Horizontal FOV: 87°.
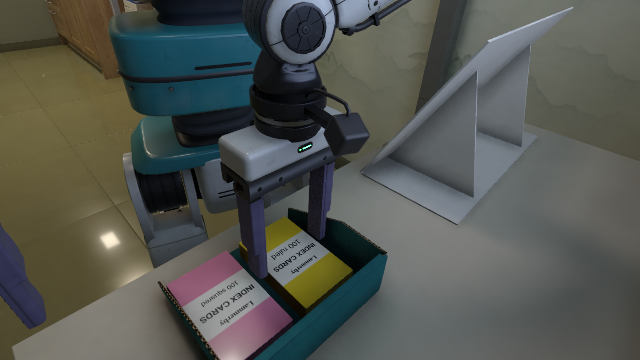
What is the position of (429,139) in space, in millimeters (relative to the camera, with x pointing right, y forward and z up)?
(192, 588, 71)

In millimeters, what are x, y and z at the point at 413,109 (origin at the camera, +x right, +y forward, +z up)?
(442, 1590, 333)

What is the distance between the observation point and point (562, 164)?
0.683m

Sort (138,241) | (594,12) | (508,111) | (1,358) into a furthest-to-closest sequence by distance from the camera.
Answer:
(138,241)
(1,358)
(594,12)
(508,111)

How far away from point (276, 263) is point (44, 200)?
1976 millimetres

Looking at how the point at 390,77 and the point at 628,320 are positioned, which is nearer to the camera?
the point at 628,320

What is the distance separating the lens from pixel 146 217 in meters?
0.678

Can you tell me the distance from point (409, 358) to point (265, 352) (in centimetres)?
16.1

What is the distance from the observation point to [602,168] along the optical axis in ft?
2.223

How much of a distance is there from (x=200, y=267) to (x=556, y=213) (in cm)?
55.9

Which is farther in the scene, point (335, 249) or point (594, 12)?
point (594, 12)

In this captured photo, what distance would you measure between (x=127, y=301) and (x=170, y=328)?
6.9cm

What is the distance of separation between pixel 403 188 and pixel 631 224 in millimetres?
364

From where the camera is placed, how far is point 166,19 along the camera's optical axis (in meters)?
0.483

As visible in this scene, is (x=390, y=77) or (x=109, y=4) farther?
(x=109, y=4)

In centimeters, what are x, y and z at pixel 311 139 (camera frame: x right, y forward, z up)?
(-0.8, 31.9, 3.8)

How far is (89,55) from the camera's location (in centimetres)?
328.4

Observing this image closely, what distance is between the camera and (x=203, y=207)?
1799mm

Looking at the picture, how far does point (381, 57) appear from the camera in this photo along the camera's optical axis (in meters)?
1.603

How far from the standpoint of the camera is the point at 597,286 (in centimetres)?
44.0

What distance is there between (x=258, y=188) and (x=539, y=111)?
1277 mm

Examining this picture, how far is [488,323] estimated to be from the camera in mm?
390

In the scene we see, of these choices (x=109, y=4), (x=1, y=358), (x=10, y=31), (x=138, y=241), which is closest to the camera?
(x=1, y=358)
